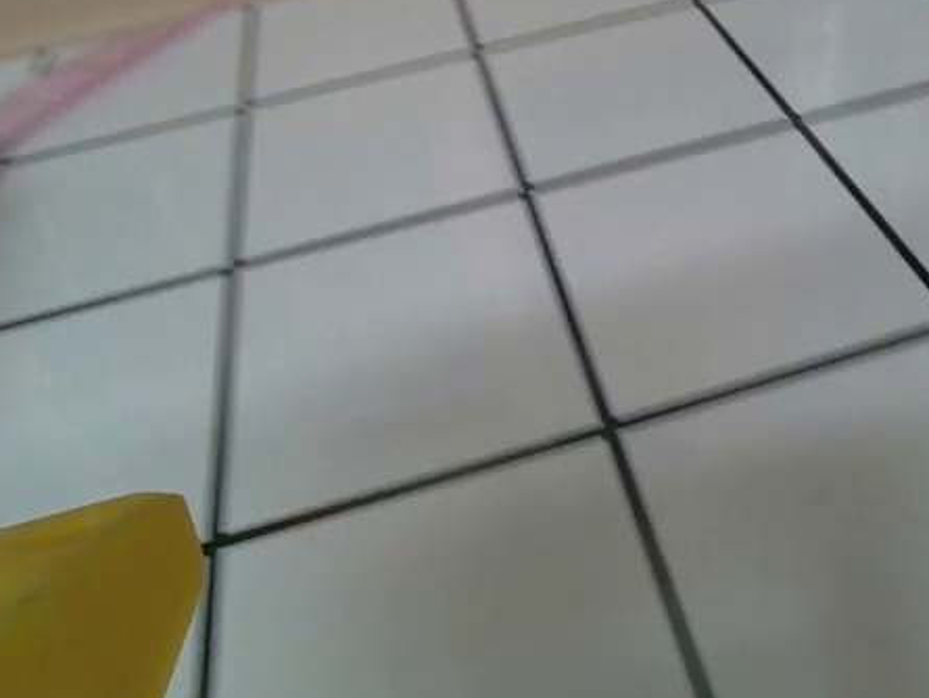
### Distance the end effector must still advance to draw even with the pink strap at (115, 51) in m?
0.318 metres

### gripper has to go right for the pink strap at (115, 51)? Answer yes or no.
no

